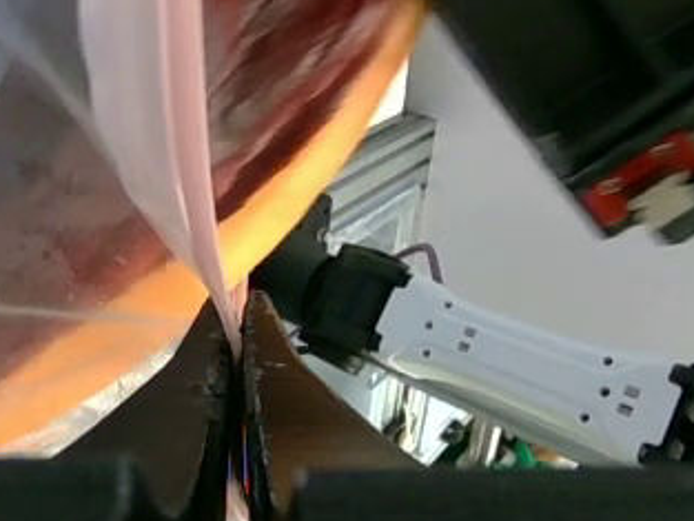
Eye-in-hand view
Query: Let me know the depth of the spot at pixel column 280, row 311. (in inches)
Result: ~26.3 in
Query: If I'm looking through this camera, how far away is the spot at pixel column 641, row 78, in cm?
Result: ~14.8 cm
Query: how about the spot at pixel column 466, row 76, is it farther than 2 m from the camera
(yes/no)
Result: no
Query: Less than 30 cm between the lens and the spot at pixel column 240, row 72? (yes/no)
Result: yes
